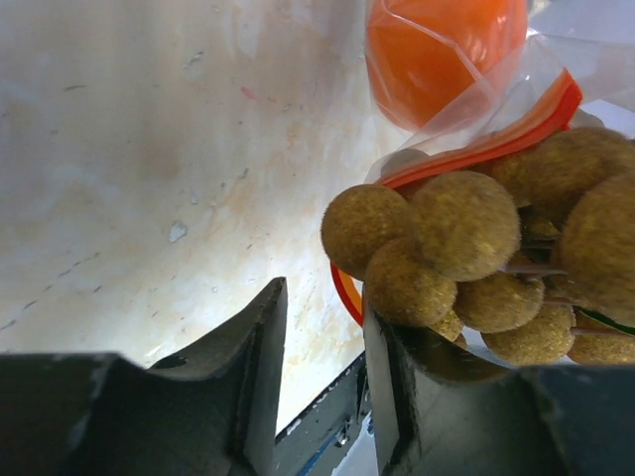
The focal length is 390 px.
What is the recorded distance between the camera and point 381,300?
0.321 feet

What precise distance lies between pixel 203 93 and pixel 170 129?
21mm

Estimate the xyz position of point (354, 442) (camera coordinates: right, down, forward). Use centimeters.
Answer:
(3.7, 23.4, 44.1)

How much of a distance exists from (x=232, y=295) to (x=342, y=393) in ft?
0.74

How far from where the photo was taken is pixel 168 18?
128mm

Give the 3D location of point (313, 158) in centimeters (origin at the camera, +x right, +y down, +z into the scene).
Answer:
(-0.6, -4.7, 22.9)

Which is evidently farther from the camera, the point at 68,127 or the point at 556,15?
the point at 556,15

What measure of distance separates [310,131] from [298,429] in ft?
0.74

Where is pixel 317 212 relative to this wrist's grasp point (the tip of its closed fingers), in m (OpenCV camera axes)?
(-0.005, -0.036, 0.100)

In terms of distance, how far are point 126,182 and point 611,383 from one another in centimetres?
13.6

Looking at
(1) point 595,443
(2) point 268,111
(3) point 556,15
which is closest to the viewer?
(1) point 595,443

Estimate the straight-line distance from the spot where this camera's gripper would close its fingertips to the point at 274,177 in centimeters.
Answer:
7.7

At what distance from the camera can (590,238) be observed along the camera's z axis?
81mm

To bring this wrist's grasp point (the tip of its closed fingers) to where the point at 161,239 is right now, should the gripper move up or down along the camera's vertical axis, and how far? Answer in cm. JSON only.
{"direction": "up", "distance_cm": 1.9}

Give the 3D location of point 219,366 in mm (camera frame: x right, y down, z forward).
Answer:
(-19, 23, 70)

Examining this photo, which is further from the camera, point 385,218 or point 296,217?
point 296,217

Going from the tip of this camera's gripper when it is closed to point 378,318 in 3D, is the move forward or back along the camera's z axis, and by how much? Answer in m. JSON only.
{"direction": "back", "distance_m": 0.047}

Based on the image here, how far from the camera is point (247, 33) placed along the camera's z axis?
0.16 meters

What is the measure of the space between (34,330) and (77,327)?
1.3cm

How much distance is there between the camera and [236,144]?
0.17 meters

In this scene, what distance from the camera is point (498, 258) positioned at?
8.4 centimetres

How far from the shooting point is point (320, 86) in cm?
21.9

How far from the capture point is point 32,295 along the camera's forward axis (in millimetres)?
112

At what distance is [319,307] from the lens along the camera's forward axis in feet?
0.94

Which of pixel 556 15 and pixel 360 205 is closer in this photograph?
pixel 360 205

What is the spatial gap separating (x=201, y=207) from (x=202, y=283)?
3.5cm

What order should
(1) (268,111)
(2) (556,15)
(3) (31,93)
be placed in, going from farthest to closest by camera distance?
(2) (556,15) > (1) (268,111) > (3) (31,93)
